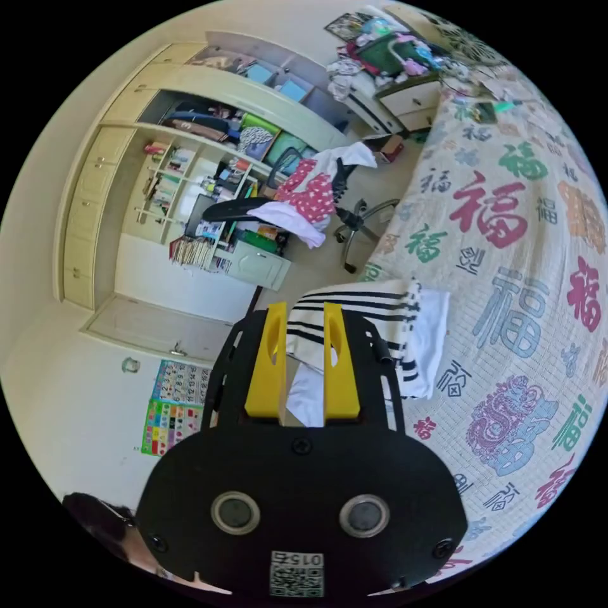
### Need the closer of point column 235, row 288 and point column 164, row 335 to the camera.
point column 164, row 335

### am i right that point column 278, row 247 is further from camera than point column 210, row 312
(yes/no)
no

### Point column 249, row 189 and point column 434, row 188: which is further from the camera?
point column 249, row 189

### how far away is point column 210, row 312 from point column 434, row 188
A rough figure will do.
approx. 2.5 m

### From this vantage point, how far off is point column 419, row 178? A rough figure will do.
approx. 0.3 m

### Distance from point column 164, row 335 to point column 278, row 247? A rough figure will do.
approx. 1.6 m

